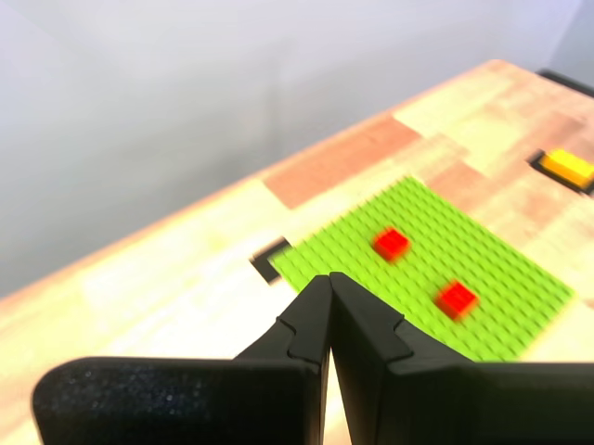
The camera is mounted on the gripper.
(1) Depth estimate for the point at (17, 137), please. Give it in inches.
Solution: 30.9 in.
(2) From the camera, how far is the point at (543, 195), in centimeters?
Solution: 52.4 cm.
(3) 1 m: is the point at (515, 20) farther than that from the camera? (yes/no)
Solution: Yes.
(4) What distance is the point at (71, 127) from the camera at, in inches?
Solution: 33.1 in.
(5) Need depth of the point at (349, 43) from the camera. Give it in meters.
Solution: 1.213 m.
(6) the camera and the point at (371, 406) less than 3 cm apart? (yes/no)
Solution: No.
